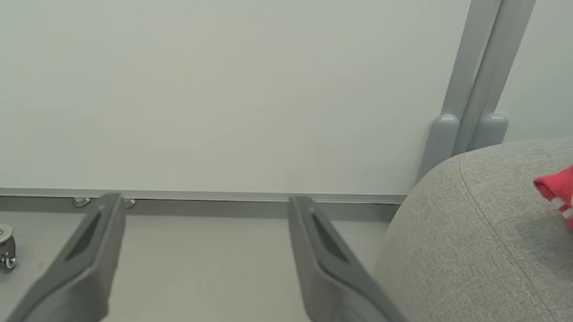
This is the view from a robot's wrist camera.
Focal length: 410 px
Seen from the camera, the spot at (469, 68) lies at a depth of 0.658 m.
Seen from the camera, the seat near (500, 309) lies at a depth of 0.303 m.
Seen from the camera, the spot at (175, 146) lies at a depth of 0.692 m.
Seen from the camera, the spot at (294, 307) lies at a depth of 0.647 m.
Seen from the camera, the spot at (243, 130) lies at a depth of 0.685 m.
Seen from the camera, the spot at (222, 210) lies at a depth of 0.822 m.
